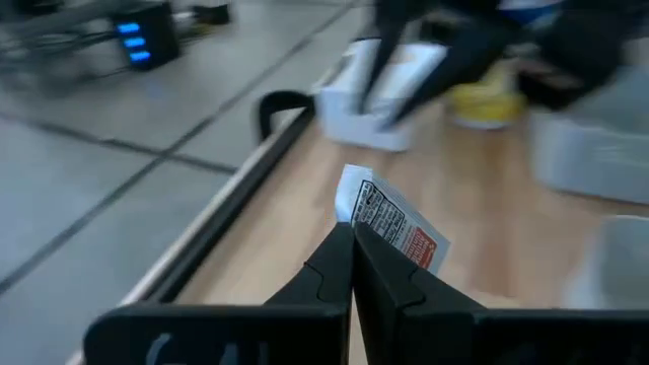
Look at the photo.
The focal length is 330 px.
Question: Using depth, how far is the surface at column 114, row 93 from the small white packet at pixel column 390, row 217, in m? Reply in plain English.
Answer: The distance of the surface at column 114, row 93 from the small white packet at pixel column 390, row 217 is about 3.367 meters.

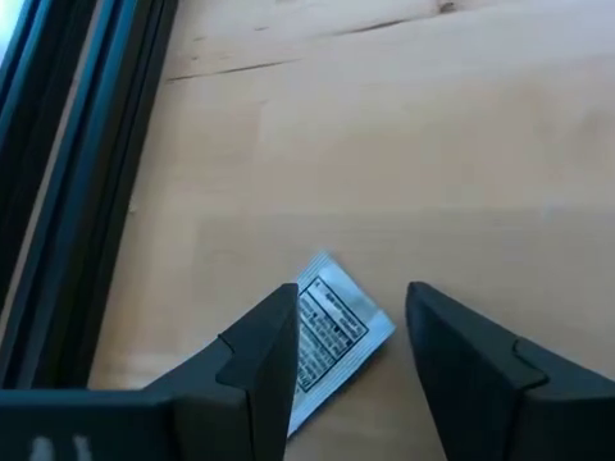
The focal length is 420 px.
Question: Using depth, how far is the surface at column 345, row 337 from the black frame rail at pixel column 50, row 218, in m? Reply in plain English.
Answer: The distance of the surface at column 345, row 337 from the black frame rail at pixel column 50, row 218 is about 0.109 meters.

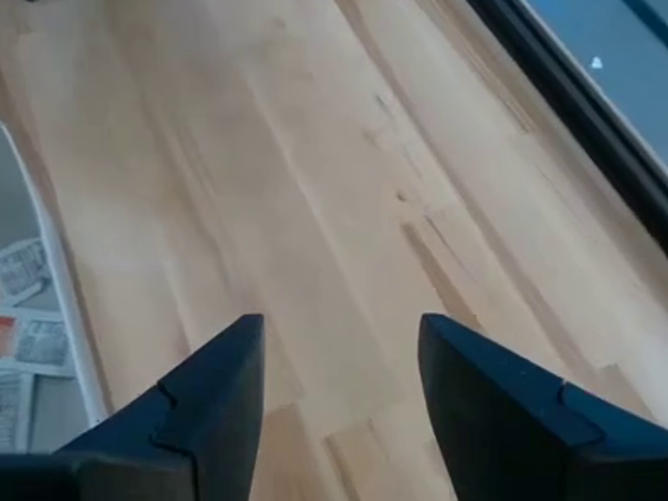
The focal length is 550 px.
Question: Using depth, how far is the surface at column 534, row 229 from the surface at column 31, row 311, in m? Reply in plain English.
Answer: The distance of the surface at column 534, row 229 from the surface at column 31, row 311 is about 0.284 meters.

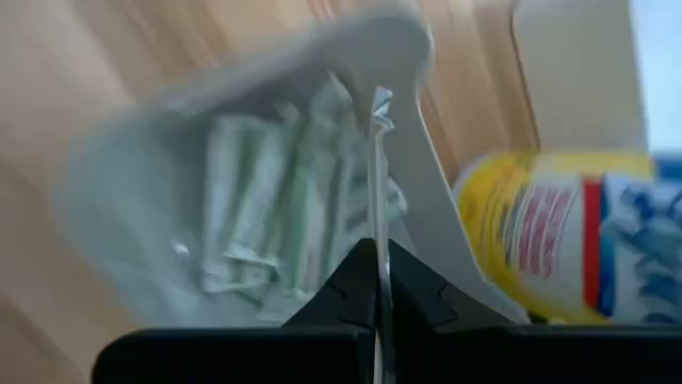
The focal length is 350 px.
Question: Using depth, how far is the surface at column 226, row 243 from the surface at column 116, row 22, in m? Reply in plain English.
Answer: The distance of the surface at column 226, row 243 from the surface at column 116, row 22 is about 0.119 meters.

